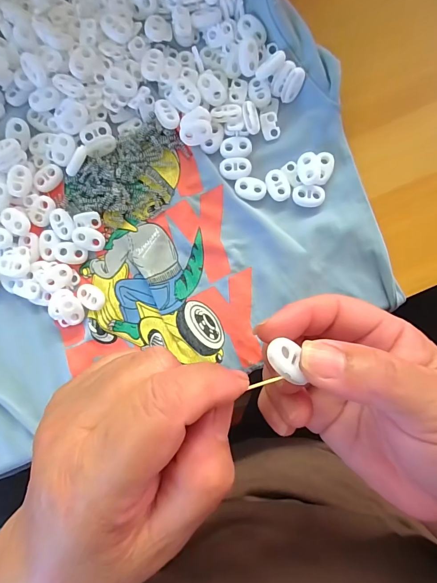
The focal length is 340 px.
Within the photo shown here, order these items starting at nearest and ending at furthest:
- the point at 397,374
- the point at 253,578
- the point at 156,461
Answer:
the point at 156,461 → the point at 397,374 → the point at 253,578

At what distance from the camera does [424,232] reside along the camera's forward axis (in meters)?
0.247

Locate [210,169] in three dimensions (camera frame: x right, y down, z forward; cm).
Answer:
(-0.6, -8.8, 24.2)

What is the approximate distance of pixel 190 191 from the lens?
244 millimetres

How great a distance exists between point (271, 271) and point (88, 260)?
0.434 feet

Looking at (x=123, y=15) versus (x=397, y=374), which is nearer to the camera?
(x=397, y=374)

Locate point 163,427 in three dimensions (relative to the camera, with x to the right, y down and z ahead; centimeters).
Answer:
(-1.7, 4.1, 10.3)

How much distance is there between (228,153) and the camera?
241 millimetres

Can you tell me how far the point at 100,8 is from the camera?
24.1 cm

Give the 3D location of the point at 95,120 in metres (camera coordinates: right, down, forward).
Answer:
(-0.088, -0.123, 0.242)

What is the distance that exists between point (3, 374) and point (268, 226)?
217mm

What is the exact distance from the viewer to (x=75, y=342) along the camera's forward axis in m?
0.243

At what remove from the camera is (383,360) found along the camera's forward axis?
129mm

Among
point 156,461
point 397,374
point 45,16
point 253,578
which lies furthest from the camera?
point 45,16

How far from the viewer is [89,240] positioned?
0.785 feet

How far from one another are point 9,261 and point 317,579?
286 millimetres

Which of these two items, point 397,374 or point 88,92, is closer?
point 397,374

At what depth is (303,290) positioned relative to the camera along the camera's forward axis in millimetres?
236

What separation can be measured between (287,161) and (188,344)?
0.486 feet

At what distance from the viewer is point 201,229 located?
24.2 cm

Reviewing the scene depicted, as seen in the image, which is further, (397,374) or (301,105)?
(301,105)

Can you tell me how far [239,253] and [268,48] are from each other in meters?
0.145
